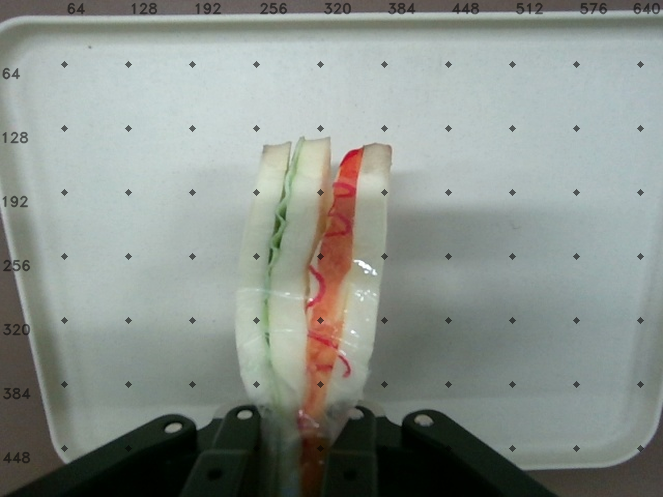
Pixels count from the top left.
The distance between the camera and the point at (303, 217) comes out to 139 millimetres.
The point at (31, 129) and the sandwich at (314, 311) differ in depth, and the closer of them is the sandwich at (314, 311).
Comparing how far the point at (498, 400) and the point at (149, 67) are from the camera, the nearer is the point at (149, 67).
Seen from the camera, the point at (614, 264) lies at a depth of 238 millimetres.
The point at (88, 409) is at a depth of 250 millimetres.
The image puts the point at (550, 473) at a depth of 272 millimetres.
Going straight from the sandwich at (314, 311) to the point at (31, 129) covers 190 millimetres.
